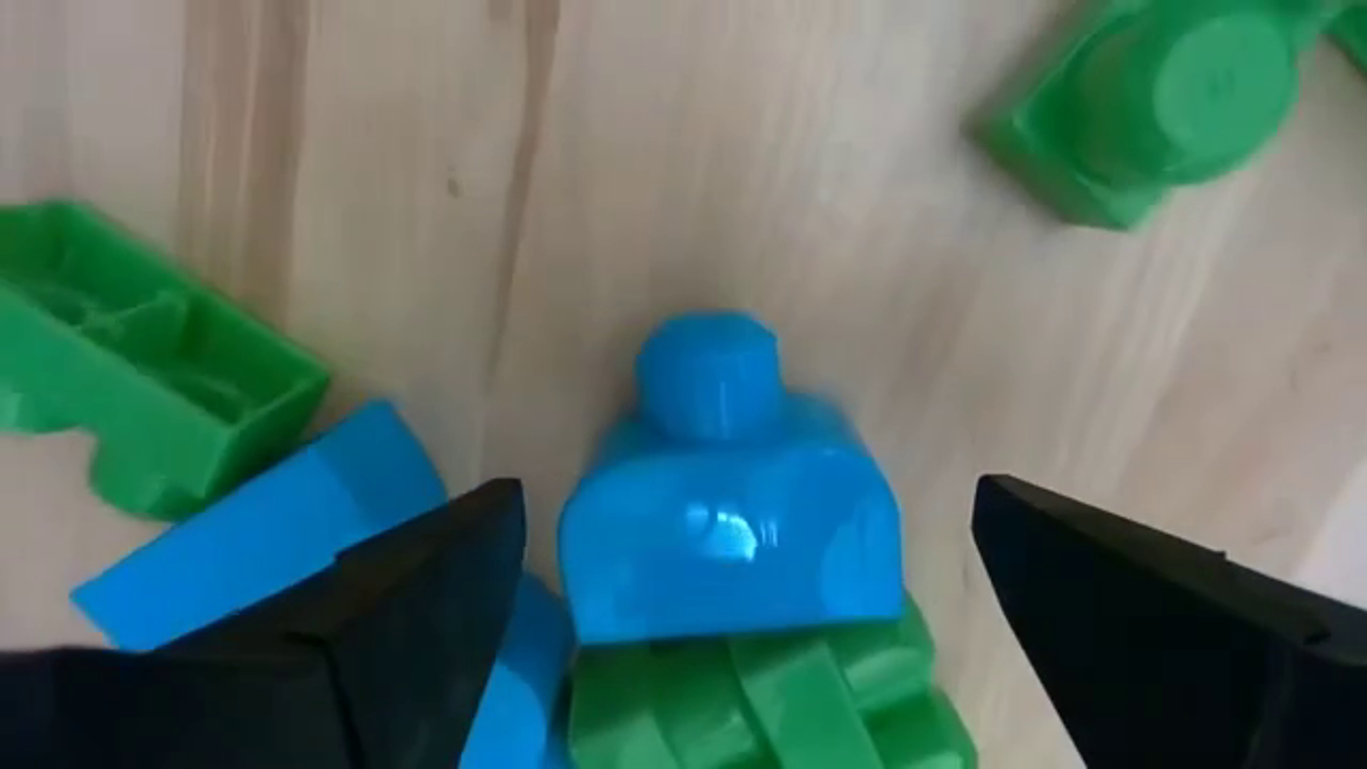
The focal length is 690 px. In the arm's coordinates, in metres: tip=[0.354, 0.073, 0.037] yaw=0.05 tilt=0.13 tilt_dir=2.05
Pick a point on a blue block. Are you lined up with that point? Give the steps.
Blue block: at (727, 503)
Going straight down, the gripper lands at: (756, 503)
Error right in the picture ≈ -0.004 m
Error up in the picture ≈ 0.001 m
Picture right, in the arm's axes = (cos(yaw), sin(yaw)) = (cos(0.05), sin(0.05)) = (0.999, 0.050)
Picture up, in the arm's axes = (-sin(yaw), cos(yaw)) = (-0.050, 0.999)
Move = error right × picture right + error up × picture up = -0.004 × (0.999, 0.050) + 0.001 × (-0.050, 0.999) = (-0.004, 0.001) m
New position = tip + move = (0.354, 0.073) + (-0.004, 0.001) = (0.350, 0.074) m
Distance to move = √((-0.004)² + 0.001²) = 0.004 m
Lined up (within 0.02 m)? 0.004 < 0.02, so yes
